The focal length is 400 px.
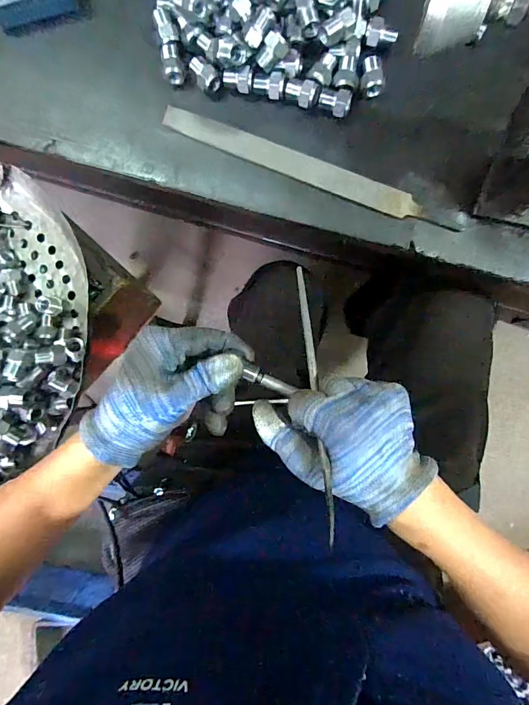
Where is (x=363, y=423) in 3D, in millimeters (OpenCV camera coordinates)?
(62, 45, 251)

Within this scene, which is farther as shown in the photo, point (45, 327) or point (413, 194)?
point (45, 327)

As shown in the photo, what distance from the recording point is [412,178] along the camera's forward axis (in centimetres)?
37.0

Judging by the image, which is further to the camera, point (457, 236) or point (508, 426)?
point (508, 426)

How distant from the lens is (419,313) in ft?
1.521

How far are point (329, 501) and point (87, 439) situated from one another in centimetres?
16.7

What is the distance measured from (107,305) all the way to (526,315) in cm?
90.9

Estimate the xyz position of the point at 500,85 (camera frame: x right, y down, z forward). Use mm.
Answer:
(205, -232, 348)

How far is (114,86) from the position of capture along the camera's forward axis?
40.8 cm

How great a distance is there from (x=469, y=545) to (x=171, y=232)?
3.002 ft

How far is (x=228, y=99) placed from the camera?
1.260 feet

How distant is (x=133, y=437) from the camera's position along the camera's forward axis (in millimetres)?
277

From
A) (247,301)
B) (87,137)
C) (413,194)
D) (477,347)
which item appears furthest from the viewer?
(247,301)

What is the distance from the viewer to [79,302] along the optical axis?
458 mm

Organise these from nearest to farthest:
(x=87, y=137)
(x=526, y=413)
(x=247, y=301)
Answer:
(x=87, y=137) < (x=247, y=301) < (x=526, y=413)

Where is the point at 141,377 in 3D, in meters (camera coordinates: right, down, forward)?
(-0.084, 0.017, 0.273)

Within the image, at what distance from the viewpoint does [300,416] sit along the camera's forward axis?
0.878 ft

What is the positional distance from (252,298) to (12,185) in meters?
0.318

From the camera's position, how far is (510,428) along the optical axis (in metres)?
0.992

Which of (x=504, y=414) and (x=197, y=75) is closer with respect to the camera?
(x=197, y=75)

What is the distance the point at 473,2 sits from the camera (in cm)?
20.6

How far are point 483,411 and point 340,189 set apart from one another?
0.293 m
